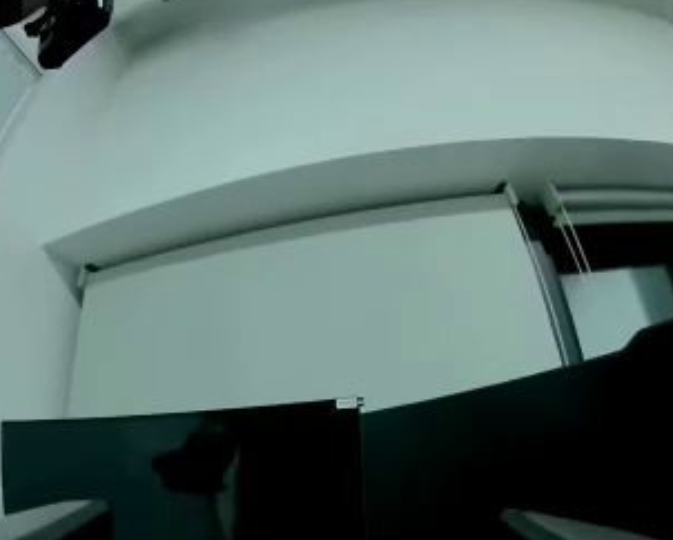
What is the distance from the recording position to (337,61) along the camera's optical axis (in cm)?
101.4

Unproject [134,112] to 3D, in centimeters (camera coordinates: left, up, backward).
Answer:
(69.4, 59.8, -107.9)

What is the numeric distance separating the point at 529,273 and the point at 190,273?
0.85m

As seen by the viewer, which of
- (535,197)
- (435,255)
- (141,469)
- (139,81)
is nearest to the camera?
(141,469)

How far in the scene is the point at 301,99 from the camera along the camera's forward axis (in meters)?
0.93

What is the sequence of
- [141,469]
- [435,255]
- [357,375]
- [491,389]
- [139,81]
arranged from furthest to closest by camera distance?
[139,81] > [435,255] > [357,375] > [141,469] > [491,389]

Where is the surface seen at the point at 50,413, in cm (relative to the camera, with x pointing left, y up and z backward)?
(79.1, -35.9, -67.3)

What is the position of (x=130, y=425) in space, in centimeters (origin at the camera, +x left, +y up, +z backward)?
(26.4, -18.9, -34.9)

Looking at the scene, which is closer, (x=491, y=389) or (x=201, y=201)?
(x=491, y=389)

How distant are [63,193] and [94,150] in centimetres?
18.8

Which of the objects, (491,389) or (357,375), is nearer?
(491,389)

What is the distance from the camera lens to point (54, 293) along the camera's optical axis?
2.671 ft

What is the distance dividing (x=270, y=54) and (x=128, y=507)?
4.306 feet

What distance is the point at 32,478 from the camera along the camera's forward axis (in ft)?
1.06

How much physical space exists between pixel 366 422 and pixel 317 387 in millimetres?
439

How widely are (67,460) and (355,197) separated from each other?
32.26 inches

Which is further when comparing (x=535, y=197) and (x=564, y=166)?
(x=535, y=197)

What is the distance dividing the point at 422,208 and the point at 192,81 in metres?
0.91

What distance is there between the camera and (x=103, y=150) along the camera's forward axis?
3.266ft

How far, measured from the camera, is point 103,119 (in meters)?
1.12

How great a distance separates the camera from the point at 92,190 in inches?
35.10

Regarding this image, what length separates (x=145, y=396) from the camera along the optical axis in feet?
2.30

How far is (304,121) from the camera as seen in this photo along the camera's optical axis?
2.851 feet
